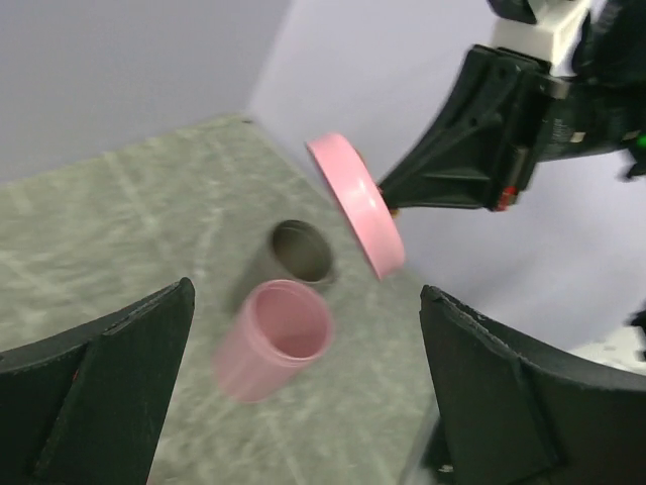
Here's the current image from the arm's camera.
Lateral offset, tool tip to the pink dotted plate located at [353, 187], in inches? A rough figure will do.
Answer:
Right 1 in
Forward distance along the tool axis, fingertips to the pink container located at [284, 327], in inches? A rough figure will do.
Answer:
7 in
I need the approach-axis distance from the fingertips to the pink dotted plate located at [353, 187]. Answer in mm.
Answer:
89 mm
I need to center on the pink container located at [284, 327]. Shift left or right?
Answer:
Left
